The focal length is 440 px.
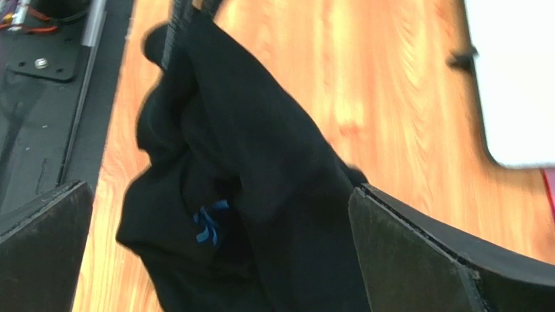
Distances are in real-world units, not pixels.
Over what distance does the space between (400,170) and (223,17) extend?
292 mm

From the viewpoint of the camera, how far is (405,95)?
1.954ft

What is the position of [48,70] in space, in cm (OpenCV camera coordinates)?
(-25.2, -9.5, 45.0)

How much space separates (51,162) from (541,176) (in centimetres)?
61.0

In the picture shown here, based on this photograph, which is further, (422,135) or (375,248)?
(422,135)

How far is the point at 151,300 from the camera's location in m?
0.421

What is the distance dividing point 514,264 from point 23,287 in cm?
10.2

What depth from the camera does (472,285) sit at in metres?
0.081

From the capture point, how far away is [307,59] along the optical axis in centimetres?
56.8

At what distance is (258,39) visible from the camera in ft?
1.816

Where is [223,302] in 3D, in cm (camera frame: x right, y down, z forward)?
(-4.7, 12.5, 37.3)

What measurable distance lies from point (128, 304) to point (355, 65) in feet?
1.313

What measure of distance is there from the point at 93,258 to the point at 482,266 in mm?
408

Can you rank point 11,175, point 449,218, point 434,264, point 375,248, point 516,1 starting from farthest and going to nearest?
point 516,1, point 449,218, point 11,175, point 375,248, point 434,264

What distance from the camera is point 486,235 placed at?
0.565m

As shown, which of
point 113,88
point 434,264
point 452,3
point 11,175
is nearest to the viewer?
point 434,264

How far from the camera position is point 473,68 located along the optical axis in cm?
61.7

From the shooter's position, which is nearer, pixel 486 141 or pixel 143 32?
pixel 143 32

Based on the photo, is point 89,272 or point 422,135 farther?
point 422,135

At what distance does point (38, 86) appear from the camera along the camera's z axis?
44.6cm

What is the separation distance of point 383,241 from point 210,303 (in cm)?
28.6

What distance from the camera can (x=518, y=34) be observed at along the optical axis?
1.988ft

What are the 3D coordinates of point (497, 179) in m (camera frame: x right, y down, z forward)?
(0.279, 0.030, 0.597)
